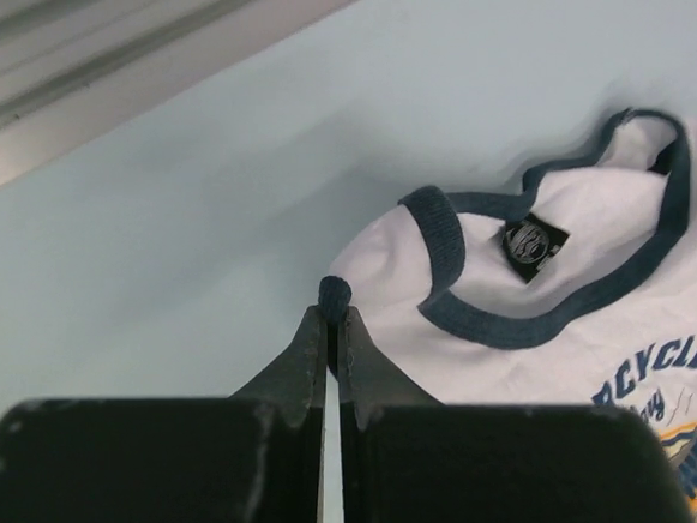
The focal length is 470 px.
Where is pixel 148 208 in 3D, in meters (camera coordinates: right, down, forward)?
(-0.080, -0.021, 0.186)

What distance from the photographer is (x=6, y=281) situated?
0.166m

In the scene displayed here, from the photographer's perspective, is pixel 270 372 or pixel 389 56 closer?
pixel 270 372

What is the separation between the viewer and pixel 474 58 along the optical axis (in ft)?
0.831

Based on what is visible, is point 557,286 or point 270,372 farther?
point 557,286

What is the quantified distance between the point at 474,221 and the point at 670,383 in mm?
218

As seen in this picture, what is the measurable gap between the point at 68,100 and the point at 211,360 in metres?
0.118

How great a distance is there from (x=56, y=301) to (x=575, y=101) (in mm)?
297

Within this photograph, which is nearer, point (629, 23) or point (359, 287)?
point (359, 287)

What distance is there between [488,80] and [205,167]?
162 millimetres

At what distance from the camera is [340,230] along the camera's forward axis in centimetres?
22.2

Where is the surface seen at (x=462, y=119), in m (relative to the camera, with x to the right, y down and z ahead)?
(0.061, -0.076, 0.251)

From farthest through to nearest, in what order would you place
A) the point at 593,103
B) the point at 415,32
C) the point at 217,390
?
the point at 593,103 > the point at 415,32 > the point at 217,390

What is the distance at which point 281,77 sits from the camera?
8.18 inches

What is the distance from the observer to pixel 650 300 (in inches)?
11.66

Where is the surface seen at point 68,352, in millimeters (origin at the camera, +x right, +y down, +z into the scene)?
(-107, 35, 175)

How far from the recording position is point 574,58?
0.287 meters

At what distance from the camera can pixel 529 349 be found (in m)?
0.266

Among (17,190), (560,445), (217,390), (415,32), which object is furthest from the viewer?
(415,32)

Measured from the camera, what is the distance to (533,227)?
261 mm

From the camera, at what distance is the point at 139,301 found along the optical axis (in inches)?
7.31

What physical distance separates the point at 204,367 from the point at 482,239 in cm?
15.5

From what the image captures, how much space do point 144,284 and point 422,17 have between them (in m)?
0.187
